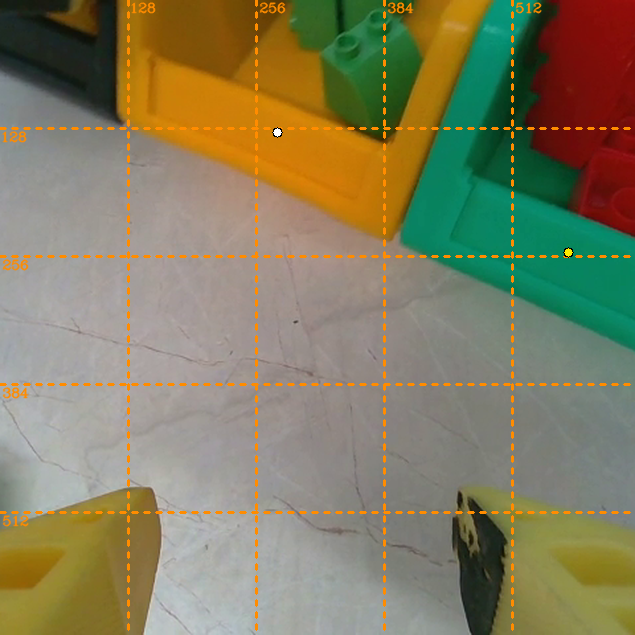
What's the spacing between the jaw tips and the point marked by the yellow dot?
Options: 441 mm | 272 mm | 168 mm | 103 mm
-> 103 mm
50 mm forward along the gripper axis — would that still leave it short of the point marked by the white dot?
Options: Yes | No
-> Yes
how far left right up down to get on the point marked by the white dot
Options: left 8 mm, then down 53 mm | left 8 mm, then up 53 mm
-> left 8 mm, then up 53 mm
